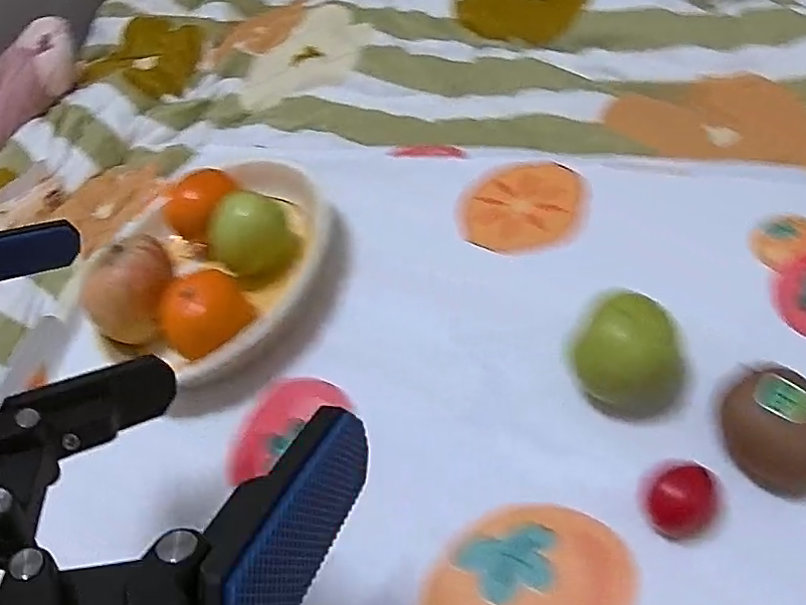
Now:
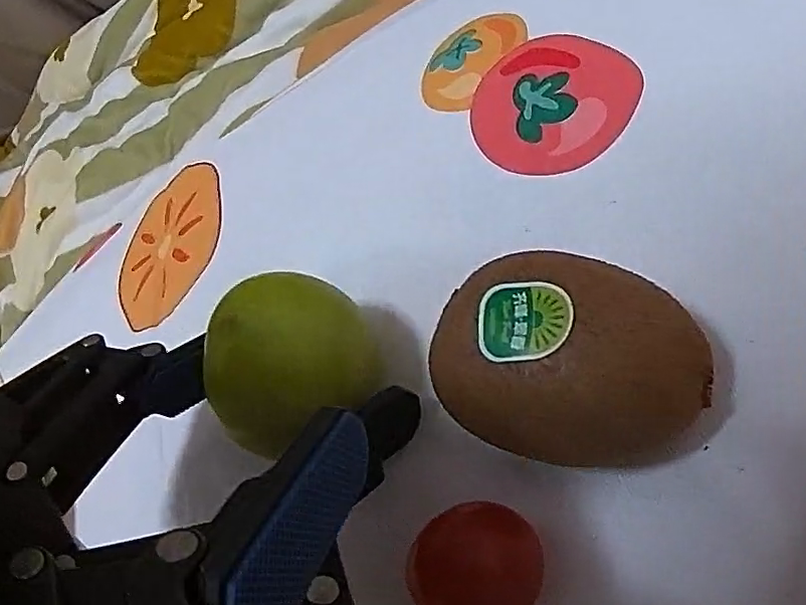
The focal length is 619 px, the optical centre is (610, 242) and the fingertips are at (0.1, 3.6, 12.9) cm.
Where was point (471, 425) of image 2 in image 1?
[725, 432]
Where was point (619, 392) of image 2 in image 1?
out of view
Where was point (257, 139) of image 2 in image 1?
[625, 187]
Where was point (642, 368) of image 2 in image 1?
out of view
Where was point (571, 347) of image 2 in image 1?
out of view
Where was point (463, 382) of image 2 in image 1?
[743, 409]
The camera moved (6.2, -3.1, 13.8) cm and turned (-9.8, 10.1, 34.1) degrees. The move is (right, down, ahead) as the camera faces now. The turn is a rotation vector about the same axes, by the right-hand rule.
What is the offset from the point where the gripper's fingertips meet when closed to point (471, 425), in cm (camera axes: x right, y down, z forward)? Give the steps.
Same point in image 1: (725, 432)
Lens distortion: too large to triangulate
Depth ≈ 13.1 cm
Right of the camera ≈ -3.1 cm
Down from the camera ≈ 4.1 cm
Offset = (right, down, depth) − fingertips = (-3.1, 4.1, 13.1) − (0.1, 3.6, 12.9) = (-3.2, 0.5, 0.2) cm
Would closing now pinch that exact spot? maybe
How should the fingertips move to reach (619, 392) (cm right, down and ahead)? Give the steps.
Same point in image 1: out of view, so can't triangulate
Depth ≈ 12.2 cm
Right of the camera = (x − centre x) × depth ÷ focal length = (619 − 610) × 12.2 ÷ 619 = 0.2 cm
Down from the camera = (y − centre y) × depth ÷ focal length = (392 − 242) × 12.2 ÷ 619 = 3.0 cm
Offset = (right, down, depth) − fingertips = (0.2, 3.0, 12.2) − (0.1, 3.6, 12.9) = (0.1, -0.6, -0.7) cm
Would closing now pinch that exact spot? yes
